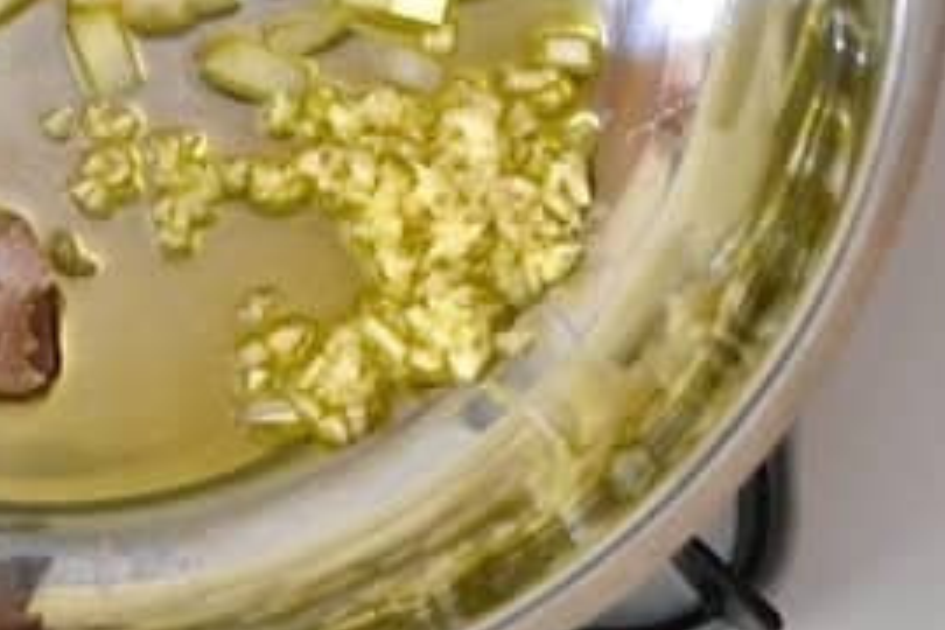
[INFO] the minced garlic range from camera (centimetres): 47.6
[INFO] the spot at pixel (701, 225) camera distance (centimetres): 47.7
[INFO] distance the spot at pixel (271, 96) to the minced garlic at pixel (397, 222) (centimetres): 2.5
[INFO] point-to-point distance the spot at pixel (701, 225)–the spot at pixel (201, 435) (centimetres): 7.1
[INFO] depth at the spot at pixel (201, 435) (centimetres): 47.8
